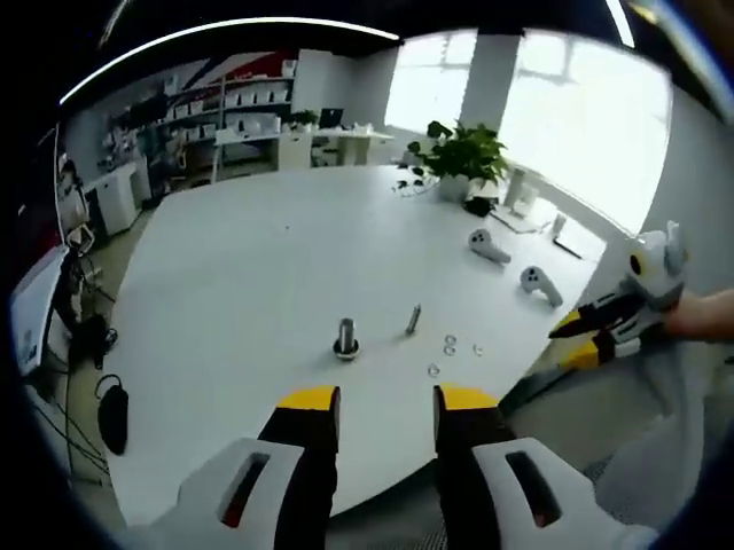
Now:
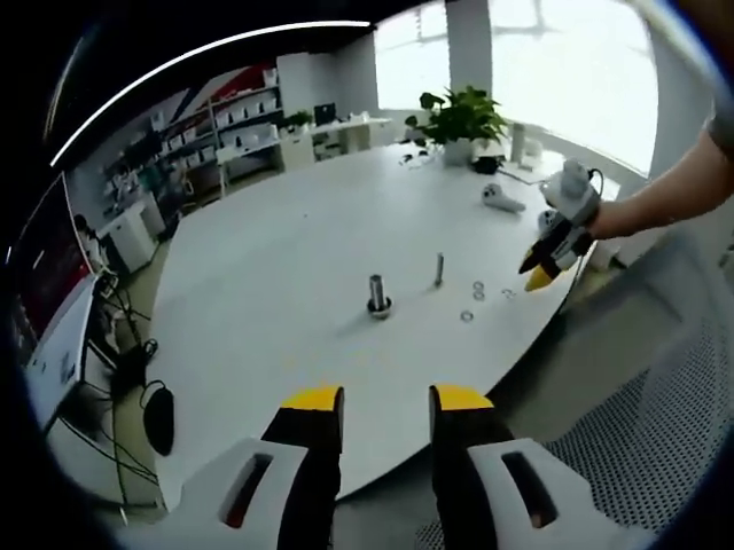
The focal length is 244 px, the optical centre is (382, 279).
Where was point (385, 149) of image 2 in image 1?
[382, 169]
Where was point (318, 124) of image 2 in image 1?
[321, 126]
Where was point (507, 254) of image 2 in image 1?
[484, 309]
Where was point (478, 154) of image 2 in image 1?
[473, 193]
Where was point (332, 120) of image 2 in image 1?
[335, 126]
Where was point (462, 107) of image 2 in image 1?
[469, 143]
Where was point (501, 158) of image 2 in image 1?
[495, 201]
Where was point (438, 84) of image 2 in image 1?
[450, 115]
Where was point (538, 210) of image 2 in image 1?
[523, 264]
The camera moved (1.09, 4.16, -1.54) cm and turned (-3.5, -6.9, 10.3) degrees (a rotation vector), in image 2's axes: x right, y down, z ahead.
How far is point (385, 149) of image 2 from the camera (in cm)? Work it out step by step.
Same point in image 1: (382, 169)
Lens distortion: too large to triangulate
Depth by eye: about 120.3 cm
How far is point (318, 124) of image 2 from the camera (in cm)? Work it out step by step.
Same point in image 1: (321, 126)
Lens distortion: too large to triangulate
Depth by eye: about 306.7 cm
